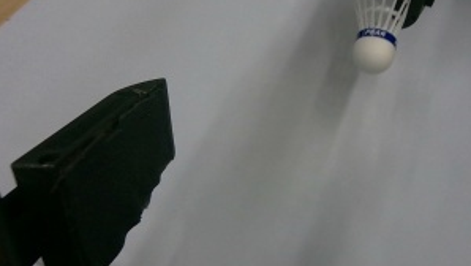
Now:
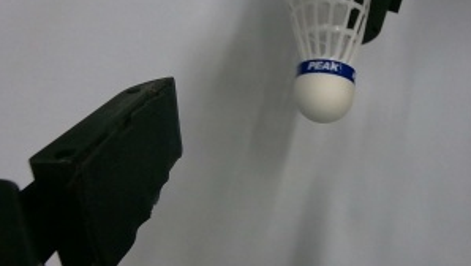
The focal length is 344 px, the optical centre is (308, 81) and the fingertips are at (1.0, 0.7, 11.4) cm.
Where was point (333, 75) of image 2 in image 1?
[382, 39]
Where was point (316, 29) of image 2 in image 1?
[373, 9]
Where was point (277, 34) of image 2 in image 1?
[339, 29]
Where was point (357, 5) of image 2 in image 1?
out of view
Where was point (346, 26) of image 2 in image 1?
[394, 8]
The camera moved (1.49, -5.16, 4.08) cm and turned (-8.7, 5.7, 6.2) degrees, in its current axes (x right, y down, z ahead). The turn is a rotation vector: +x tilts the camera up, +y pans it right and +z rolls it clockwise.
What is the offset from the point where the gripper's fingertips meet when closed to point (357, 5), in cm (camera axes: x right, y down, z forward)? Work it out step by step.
In image 1: out of view, so can't triangulate
Depth ≈ 14.0 cm
Right of the camera = (x − centre x) × depth / focal length = (357 − 308) × 14.0 / 344 = 2.0 cm
Down from the camera = (y − centre y) × depth / focal length = (5 − 81) × 14.0 / 344 = -3.1 cm
Offset = (right, down, depth) − fingertips = (2.0, -3.1, 14.0) − (1.0, 0.7, 11.4) = (1.0, -3.8, 2.6) cm
Between the fingers? no
